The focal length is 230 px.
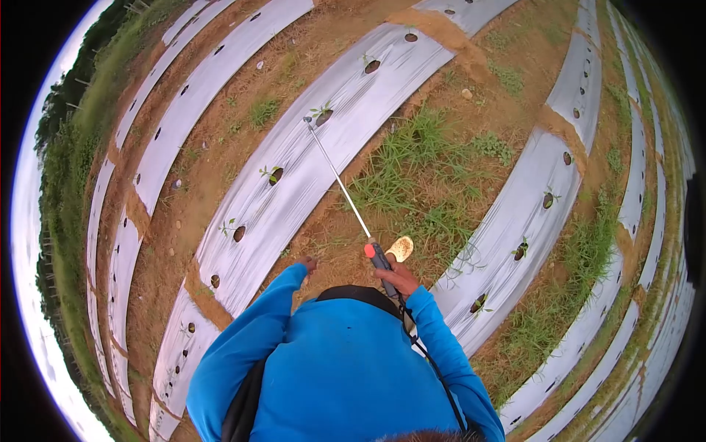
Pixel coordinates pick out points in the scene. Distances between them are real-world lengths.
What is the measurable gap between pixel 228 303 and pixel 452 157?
1.70m

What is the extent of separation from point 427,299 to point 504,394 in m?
1.71

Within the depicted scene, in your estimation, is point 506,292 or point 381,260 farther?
point 506,292

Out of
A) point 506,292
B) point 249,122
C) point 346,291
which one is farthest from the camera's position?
point 249,122

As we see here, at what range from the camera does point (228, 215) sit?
1.24 meters

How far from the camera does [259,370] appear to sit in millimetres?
209

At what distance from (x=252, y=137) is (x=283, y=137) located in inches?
16.24

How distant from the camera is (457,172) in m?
1.22

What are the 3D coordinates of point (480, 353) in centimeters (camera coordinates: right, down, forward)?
(89.8, 89.1, 129.1)

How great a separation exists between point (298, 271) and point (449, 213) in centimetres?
92.0

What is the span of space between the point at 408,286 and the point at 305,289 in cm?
105.1

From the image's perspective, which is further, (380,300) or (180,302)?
(180,302)

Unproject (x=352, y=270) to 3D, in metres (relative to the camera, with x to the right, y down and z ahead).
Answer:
(-0.031, 0.234, 1.336)

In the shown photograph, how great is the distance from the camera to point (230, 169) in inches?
55.66

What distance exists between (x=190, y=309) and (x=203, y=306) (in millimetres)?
237

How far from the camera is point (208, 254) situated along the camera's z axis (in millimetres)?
1300

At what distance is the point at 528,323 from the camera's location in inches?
46.47

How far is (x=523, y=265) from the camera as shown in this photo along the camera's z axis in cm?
106.3

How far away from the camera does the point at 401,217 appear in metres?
1.30

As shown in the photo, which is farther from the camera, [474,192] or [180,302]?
[180,302]

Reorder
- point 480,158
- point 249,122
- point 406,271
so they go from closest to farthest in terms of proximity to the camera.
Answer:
point 406,271
point 480,158
point 249,122

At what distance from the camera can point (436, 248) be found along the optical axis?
123.6cm

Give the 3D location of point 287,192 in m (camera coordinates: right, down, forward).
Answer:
(-0.384, -0.210, 1.181)
